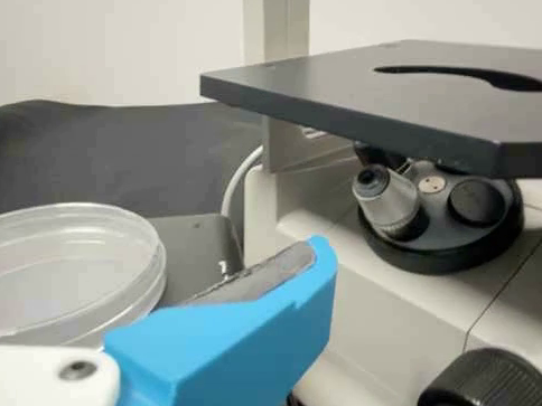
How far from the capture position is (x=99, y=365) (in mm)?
67

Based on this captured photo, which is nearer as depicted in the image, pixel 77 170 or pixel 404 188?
pixel 404 188

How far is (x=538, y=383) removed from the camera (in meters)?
0.19

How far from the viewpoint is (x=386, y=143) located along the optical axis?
17.1 cm

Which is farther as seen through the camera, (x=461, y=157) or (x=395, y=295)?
(x=395, y=295)

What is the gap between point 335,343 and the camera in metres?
0.29

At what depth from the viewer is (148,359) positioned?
7.2 centimetres

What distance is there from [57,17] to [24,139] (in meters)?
0.29

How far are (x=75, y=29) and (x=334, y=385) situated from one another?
34.82 inches

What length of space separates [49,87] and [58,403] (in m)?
1.05

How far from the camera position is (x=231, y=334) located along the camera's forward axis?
8.1cm

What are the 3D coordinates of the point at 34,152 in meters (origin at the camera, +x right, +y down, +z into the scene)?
(-0.354, -0.076, 0.723)

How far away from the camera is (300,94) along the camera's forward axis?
207 millimetres

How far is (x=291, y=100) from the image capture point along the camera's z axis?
206mm

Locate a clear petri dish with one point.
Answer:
(34, 271)

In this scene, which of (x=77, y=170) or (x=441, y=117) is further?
(x=77, y=170)

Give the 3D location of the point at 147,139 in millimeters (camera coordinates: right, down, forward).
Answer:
(-200, -103, 781)

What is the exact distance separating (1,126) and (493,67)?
791 millimetres
